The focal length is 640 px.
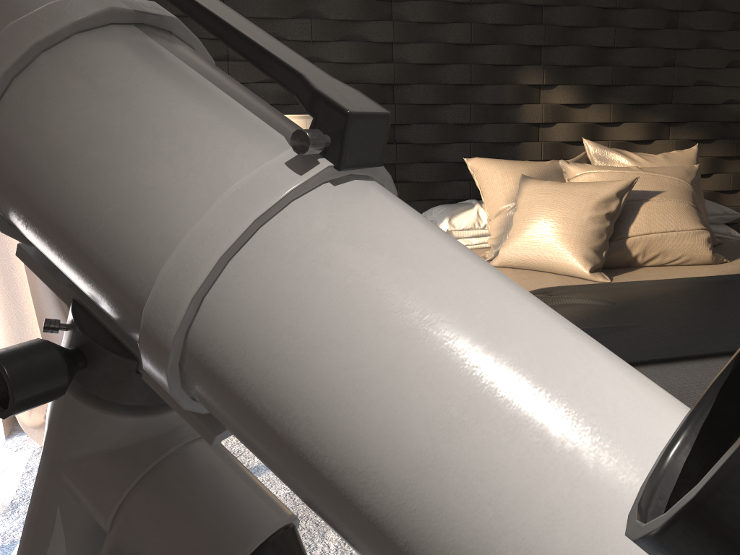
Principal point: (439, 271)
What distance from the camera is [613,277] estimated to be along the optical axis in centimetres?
246

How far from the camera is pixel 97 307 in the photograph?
256 millimetres

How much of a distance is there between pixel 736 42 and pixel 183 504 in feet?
13.2

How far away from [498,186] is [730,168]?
5.74 ft

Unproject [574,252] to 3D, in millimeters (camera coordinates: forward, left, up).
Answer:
(2397, -509, 70)

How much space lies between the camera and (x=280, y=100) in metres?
3.10

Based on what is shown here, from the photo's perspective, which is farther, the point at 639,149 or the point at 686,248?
the point at 639,149

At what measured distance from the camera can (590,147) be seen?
306cm

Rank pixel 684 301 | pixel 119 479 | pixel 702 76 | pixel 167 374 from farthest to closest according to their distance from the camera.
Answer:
pixel 702 76 > pixel 684 301 > pixel 119 479 > pixel 167 374

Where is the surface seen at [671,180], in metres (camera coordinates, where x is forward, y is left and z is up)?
(2.69, -0.98, 0.38)

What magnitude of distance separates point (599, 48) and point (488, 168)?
1099 mm

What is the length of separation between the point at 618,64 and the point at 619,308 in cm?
199

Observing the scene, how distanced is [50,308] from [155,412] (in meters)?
2.62

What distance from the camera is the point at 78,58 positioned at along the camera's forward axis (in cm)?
21

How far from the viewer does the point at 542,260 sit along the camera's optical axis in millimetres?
2482

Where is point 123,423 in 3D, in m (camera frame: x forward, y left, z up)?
(0.26, 0.13, -0.06)

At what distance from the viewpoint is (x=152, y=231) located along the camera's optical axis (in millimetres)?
188

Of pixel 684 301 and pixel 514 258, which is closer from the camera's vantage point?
pixel 684 301

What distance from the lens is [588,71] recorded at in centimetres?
345

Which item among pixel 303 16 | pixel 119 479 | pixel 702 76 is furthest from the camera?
pixel 702 76

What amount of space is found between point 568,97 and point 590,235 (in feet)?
4.26

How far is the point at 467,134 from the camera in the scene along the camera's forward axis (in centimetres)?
339

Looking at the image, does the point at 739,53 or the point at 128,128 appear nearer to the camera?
the point at 128,128
